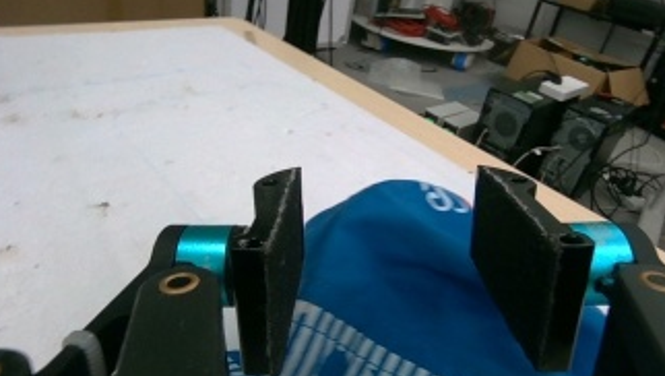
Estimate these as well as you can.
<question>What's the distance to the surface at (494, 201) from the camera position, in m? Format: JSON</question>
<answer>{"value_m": 0.095}</answer>
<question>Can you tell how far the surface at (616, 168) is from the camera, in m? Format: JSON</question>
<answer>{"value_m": 1.788}</answer>
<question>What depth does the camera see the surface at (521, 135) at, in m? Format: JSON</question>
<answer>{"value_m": 1.447}</answer>
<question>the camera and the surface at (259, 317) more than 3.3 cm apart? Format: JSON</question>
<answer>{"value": true}</answer>
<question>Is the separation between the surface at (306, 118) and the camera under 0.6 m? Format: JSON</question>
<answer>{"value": true}</answer>
